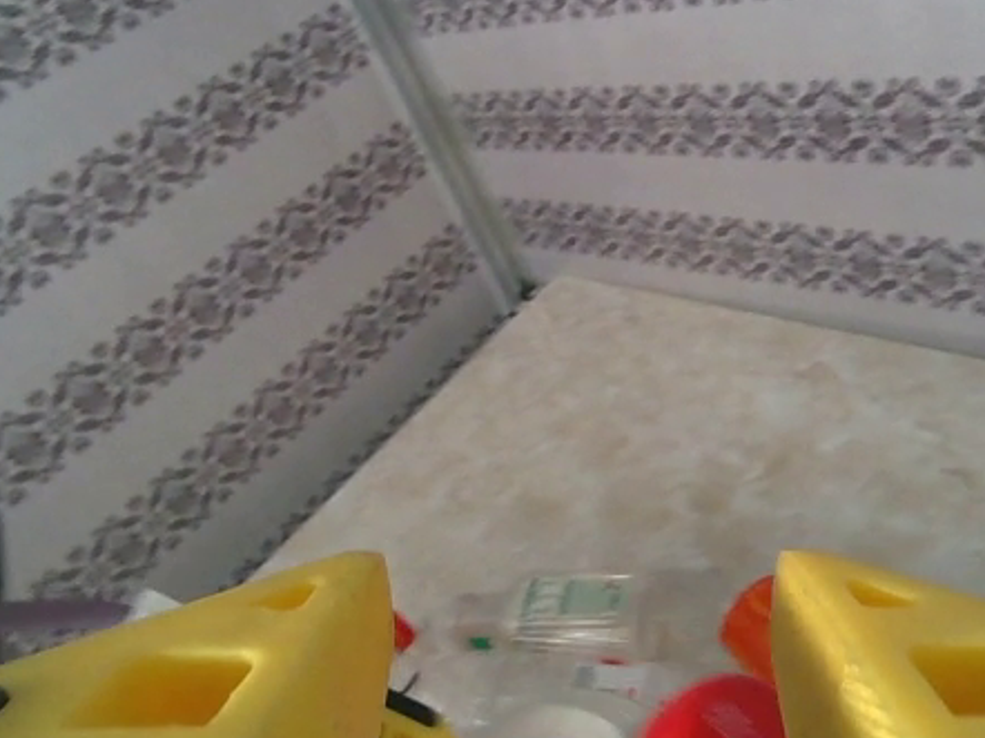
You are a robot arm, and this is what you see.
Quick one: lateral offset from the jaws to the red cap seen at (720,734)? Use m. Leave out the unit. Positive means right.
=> +0.024
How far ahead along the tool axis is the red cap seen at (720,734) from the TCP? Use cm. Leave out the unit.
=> 2.9
